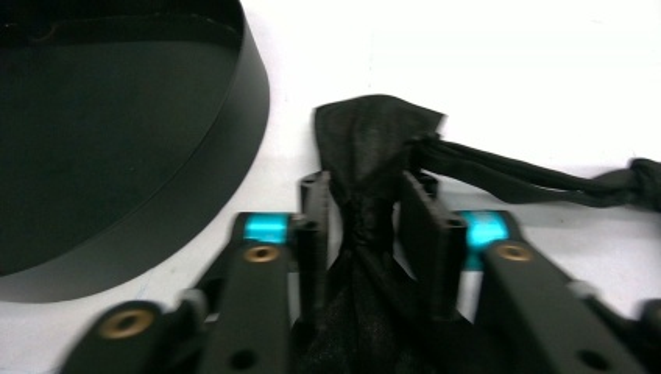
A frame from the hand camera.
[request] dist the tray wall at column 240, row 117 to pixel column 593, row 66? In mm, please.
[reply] About 136 millimetres.
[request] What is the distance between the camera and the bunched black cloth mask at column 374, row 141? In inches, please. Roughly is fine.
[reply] Somewhere near 4 inches.
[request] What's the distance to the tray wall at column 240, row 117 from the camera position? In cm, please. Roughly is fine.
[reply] 11 centimetres or so.
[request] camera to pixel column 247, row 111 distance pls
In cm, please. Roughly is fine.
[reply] Its depth is about 12 centimetres.
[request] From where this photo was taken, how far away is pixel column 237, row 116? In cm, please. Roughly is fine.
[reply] Maybe 11 centimetres.
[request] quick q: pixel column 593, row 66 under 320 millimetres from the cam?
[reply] yes
